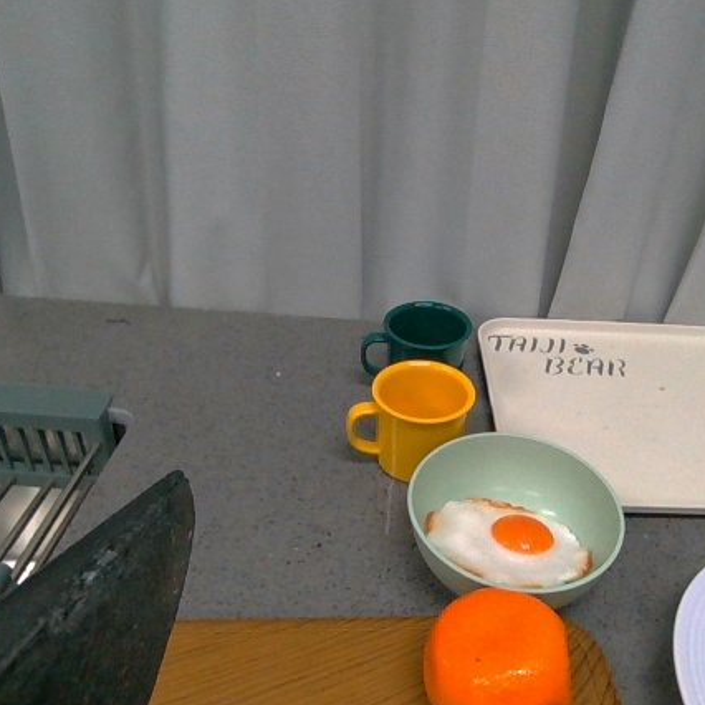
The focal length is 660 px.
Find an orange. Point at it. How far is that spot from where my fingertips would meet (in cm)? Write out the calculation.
Where the fingertips would meet: at (469, 495), depth ≈ 10.2 cm
Orange: at (497, 646), depth ≈ 31.2 cm
Ahead = object depth - fingertip depth = 31.2 - 10.2 = 21.0 cm
Right of the fingertips ≈ 3.4 cm
Down from the fingertips ≈ 11.0 cm
Total distance = √(ahead² + right² + down²) = √(21.0² + 3.4² + 11.0²) = 23.9 cm
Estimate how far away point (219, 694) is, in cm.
34.0
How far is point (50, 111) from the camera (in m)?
0.596
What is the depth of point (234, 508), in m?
0.471
